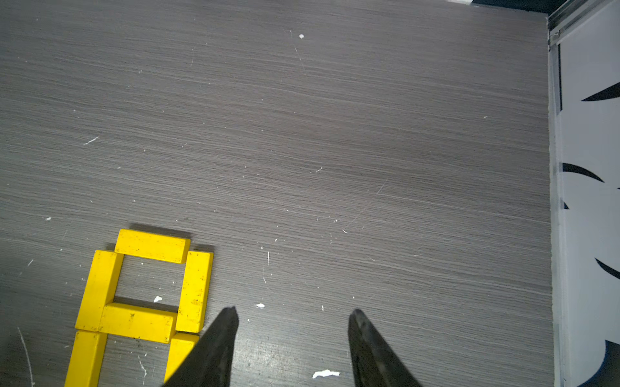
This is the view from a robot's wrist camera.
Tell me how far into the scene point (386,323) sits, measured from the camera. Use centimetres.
27.7 centimetres.
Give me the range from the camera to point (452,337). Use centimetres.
27.3 centimetres.
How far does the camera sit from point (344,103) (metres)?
0.332 metres.
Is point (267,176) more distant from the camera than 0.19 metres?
Yep.
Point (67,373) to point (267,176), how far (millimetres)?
349 millimetres.
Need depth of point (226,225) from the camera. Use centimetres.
30.4 centimetres.
